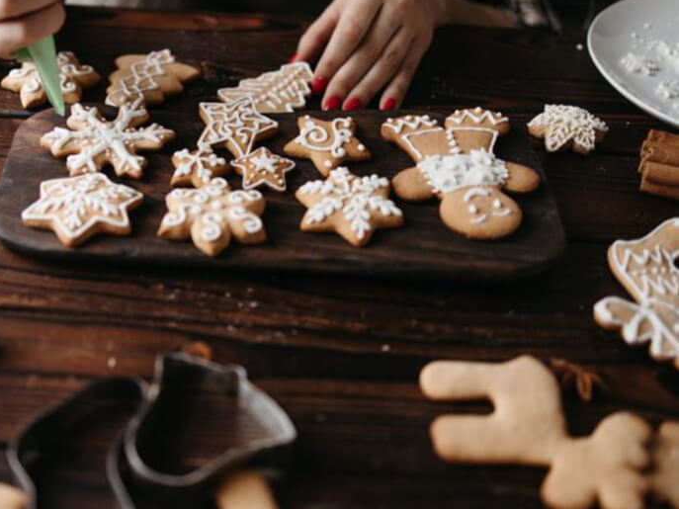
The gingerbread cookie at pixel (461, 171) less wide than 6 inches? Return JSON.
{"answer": true}
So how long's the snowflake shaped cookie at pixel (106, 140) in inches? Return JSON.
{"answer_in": 3.5}
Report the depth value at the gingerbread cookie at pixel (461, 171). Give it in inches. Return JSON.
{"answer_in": 29.7}
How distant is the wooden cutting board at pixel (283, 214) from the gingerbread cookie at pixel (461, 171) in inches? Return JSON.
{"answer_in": 4.7}
